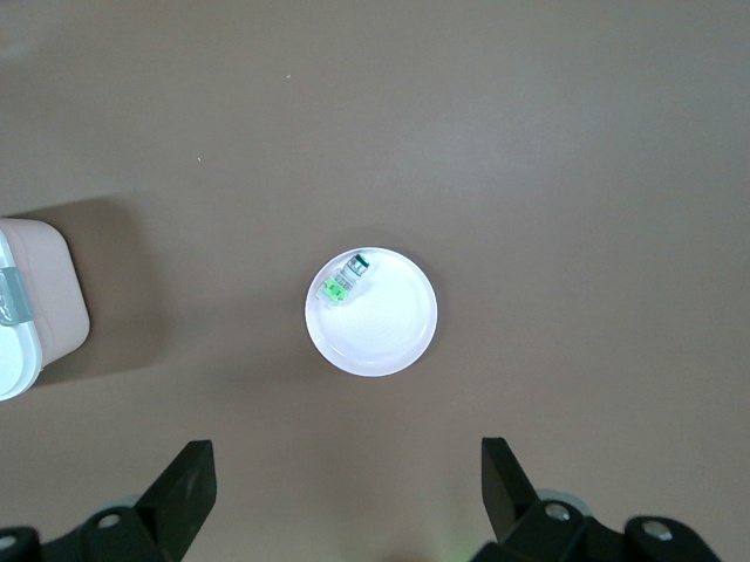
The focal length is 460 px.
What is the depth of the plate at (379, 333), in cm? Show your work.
Physical span ≈ 18.4 cm
Edges: (325, 266), (418, 359)
Span in pixels = √((418 − 325)² + (359 − 266)²) = 132 px
Distance = focal length × physical span ÷ span in pixels = 460 × 18.4 ÷ 132 = 64.1 cm
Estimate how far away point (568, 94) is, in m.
0.59
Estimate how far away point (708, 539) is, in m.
0.68
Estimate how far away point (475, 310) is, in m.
0.64
